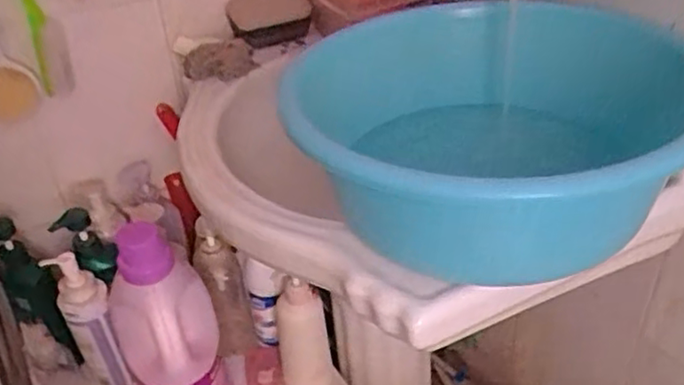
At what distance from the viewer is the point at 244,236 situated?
659mm

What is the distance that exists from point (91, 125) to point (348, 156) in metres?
0.59

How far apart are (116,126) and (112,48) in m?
0.11

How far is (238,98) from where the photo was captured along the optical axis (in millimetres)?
863

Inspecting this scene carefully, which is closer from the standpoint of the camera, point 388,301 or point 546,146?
point 388,301

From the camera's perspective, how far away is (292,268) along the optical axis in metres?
0.63

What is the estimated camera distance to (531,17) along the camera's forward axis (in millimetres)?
652

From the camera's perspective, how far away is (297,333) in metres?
0.89

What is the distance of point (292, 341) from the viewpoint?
902 mm

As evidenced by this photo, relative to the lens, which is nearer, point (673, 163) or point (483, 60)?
point (673, 163)

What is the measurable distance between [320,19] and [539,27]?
0.32 metres

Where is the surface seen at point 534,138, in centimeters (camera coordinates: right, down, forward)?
(20.0, -5.6, 69.2)

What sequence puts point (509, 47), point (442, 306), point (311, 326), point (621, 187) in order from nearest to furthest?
point (621, 187) < point (442, 306) < point (509, 47) < point (311, 326)

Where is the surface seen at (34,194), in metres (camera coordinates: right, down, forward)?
(-0.427, 0.004, 0.955)

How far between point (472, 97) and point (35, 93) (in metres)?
0.54

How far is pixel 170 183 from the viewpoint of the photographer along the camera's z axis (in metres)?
1.03

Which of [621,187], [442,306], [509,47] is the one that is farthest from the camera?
[509,47]

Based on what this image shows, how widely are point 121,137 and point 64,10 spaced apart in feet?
0.60

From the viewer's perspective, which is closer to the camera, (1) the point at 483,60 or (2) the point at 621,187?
(2) the point at 621,187

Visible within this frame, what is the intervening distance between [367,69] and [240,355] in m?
0.50

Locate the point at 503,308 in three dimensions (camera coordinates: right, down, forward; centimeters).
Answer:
(13.5, 9.7, 55.3)

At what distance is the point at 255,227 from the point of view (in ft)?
2.11

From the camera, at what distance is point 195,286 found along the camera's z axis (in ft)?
2.62
